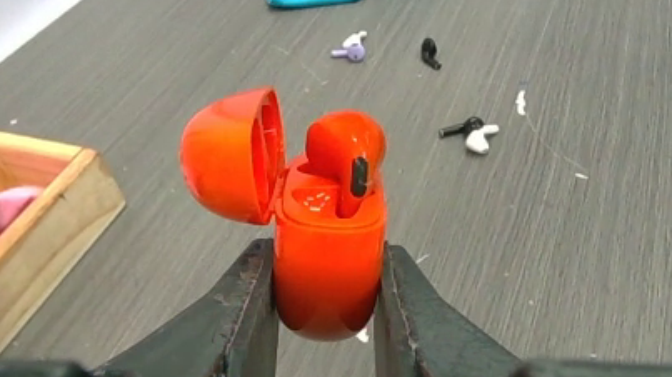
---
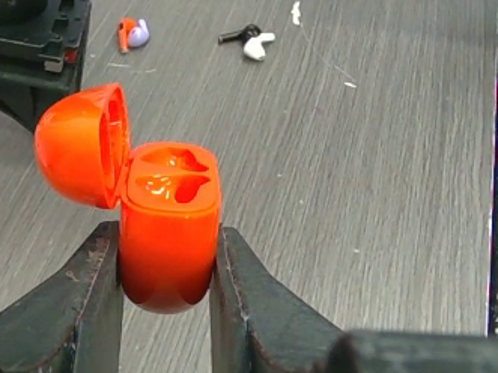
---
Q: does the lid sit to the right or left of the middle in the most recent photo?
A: left
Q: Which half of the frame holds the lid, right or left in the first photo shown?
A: left
